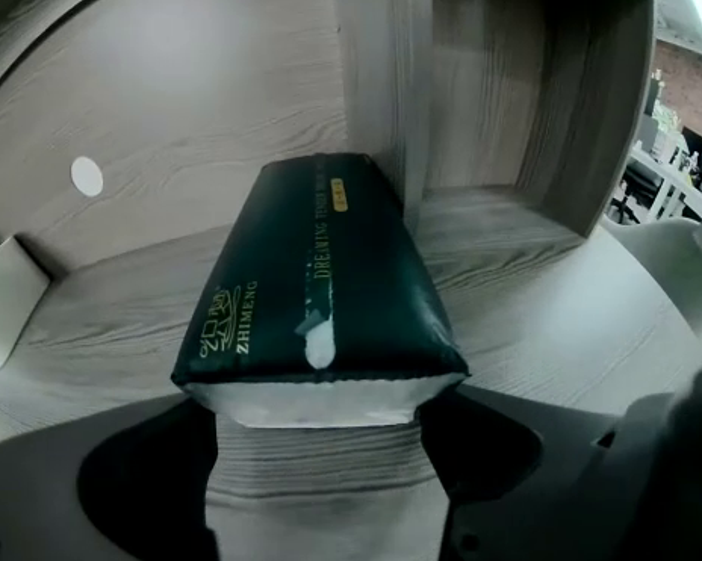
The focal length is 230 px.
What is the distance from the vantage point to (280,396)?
67 mm

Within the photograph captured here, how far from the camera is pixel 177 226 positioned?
21.9cm

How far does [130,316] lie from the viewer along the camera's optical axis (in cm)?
13.8

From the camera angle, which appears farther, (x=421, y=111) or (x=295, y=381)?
(x=421, y=111)

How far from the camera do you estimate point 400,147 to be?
11.6cm

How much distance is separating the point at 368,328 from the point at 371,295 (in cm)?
1.3

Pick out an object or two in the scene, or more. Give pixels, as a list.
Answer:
- upright divider (380, 50)

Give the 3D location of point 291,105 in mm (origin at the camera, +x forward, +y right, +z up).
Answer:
(175, -50, 164)

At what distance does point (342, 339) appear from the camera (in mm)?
67

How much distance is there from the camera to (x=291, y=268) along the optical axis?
0.09 metres

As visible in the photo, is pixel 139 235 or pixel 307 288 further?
pixel 139 235

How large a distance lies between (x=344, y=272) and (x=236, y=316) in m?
0.04

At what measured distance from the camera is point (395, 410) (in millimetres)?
87

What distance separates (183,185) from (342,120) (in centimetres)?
17.9

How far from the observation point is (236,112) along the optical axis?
164mm

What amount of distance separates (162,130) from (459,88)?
303mm

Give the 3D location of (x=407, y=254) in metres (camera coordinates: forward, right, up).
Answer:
(0.098, 0.024, 0.011)

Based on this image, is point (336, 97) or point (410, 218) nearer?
point (410, 218)
